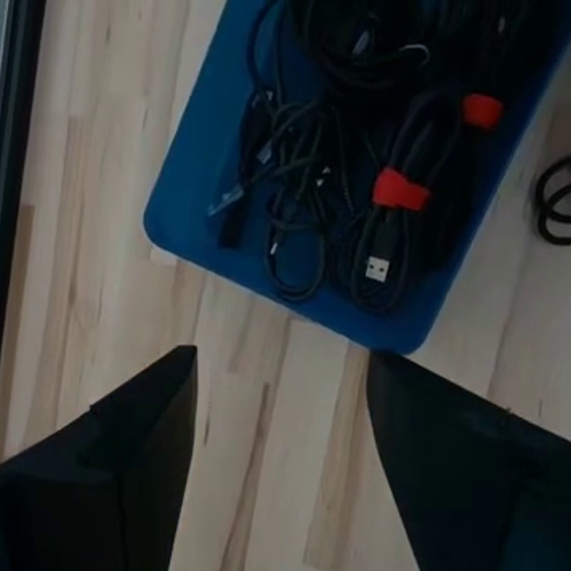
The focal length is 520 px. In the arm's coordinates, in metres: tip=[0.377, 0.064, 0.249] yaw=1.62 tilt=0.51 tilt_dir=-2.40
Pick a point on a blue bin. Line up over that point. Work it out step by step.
Blue bin: at (199, 169)
Spot straight below the gripper: (382, 329)
Error right in the picture ≈ -0.116 m
Error up in the picture ≈ 0.106 m
Picture right, in the arm's axes = (cos(yaw), sin(yaw)) = (cos(1.62), sin(1.62)) = (-0.049, 0.999)
Picture up, in the arm's axes = (-sin(yaw), cos(yaw)) = (-0.999, -0.049)
Move = error right × picture right + error up × picture up = -0.116 × (-0.049, 0.999) + 0.106 × (-0.999, -0.049) = (-0.100, -0.121) m
Target = tip + move = (0.377, 0.064) + (-0.100, -0.121) = (0.277, -0.057) m
Distance to move = √((-0.100)² + (-0.121)²) = 0.157 m
Lined up before the move (within 0.02 m)? 0.157 ≥ 0.02, so no
